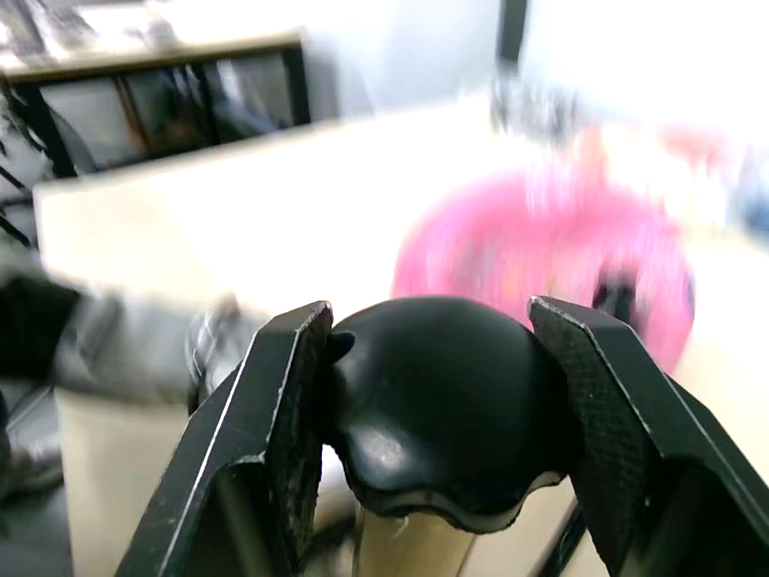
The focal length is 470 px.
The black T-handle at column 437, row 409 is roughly 42 millimetres across.
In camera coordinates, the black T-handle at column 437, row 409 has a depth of 71 millimetres.
